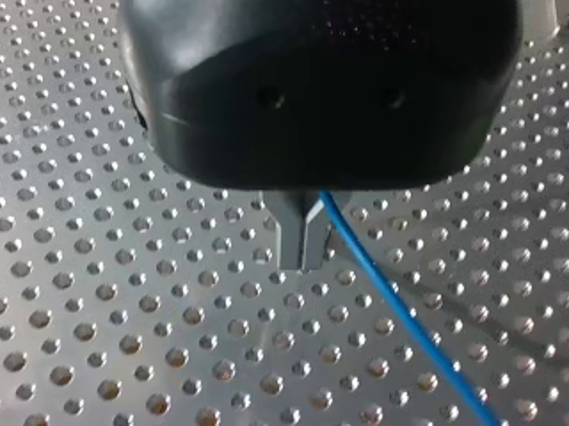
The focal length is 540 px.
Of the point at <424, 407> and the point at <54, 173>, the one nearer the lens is the point at <424, 407>.
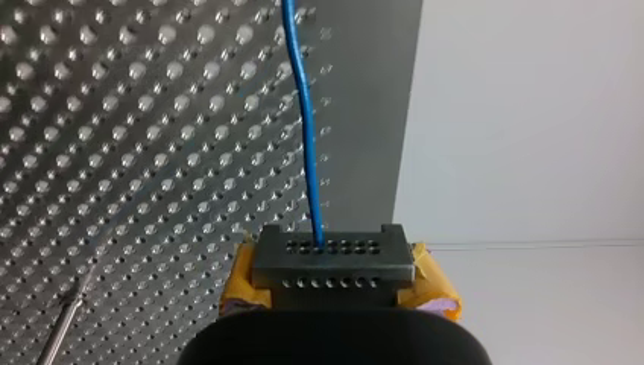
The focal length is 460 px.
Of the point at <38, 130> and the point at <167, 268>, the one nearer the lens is the point at <38, 130>.
